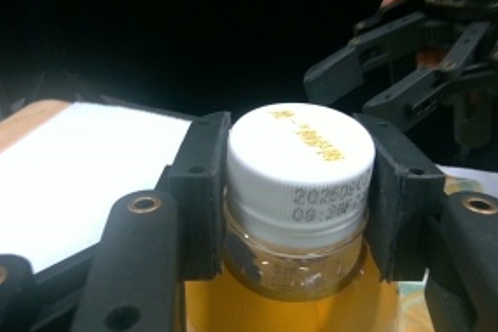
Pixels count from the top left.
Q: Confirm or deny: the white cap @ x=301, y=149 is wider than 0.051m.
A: No.
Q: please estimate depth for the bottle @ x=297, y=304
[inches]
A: Around 3in.
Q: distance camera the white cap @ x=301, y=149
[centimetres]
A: Around 9cm.
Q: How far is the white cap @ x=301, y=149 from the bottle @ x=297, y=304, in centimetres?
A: Around 4cm.
